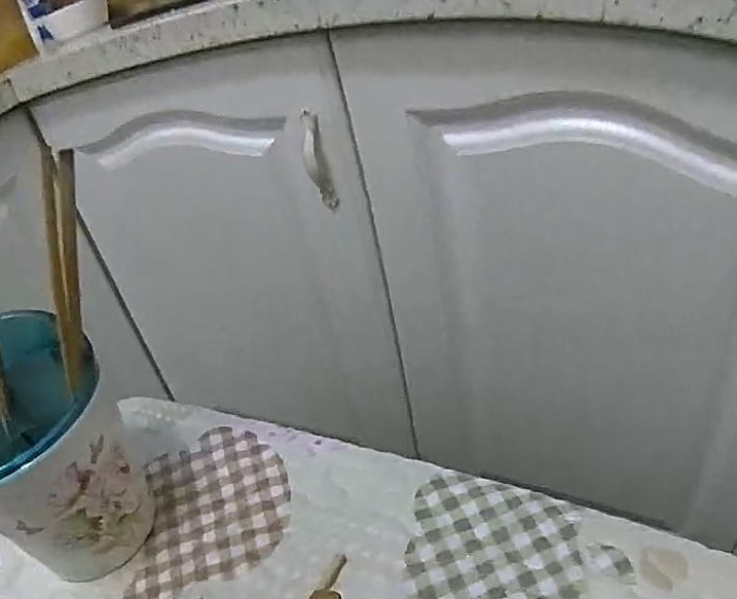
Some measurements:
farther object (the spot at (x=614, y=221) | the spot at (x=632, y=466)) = spot at (x=632, y=466)
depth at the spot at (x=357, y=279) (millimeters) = 705
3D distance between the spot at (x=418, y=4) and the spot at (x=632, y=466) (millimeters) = 532
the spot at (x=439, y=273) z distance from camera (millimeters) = 651
